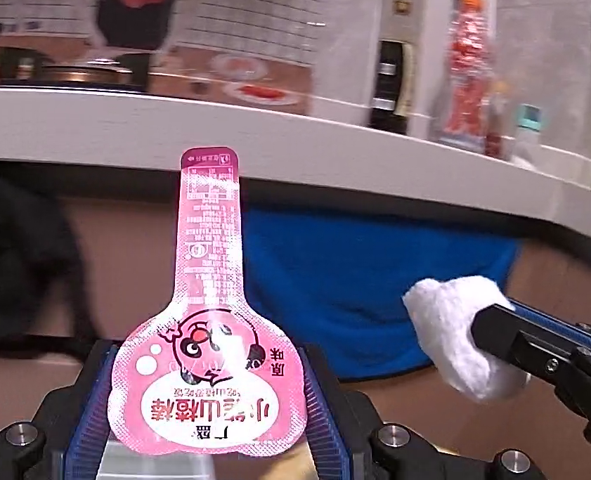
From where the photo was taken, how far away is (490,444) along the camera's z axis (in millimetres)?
536

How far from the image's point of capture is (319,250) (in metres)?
0.38

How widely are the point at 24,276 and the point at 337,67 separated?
830mm

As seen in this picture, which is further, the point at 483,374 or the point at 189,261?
the point at 483,374

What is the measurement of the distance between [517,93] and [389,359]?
2.127ft

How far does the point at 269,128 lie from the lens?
31.8cm

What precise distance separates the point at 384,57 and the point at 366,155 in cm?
47.2

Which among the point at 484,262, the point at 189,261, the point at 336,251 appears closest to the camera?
the point at 189,261

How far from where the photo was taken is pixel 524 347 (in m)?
0.14

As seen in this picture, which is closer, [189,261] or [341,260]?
[189,261]

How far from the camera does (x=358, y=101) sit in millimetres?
976

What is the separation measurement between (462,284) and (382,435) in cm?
11.0

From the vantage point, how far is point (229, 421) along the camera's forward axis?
0.320ft

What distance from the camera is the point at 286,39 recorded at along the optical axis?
87.2 centimetres

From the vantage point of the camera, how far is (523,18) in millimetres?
736

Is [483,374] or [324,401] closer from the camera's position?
[324,401]

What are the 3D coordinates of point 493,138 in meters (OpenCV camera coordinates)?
(0.365, -0.176, 0.709)

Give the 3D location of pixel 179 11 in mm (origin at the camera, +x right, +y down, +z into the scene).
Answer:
(-219, -471, 775)

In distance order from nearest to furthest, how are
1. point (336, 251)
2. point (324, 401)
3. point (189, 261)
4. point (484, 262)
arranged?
1. point (324, 401)
2. point (189, 261)
3. point (336, 251)
4. point (484, 262)

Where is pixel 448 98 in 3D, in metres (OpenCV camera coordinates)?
(0.277, -0.242, 0.698)

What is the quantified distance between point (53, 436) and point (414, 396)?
0.51 m

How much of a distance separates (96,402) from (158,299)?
0.28m

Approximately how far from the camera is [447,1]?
0.76 meters
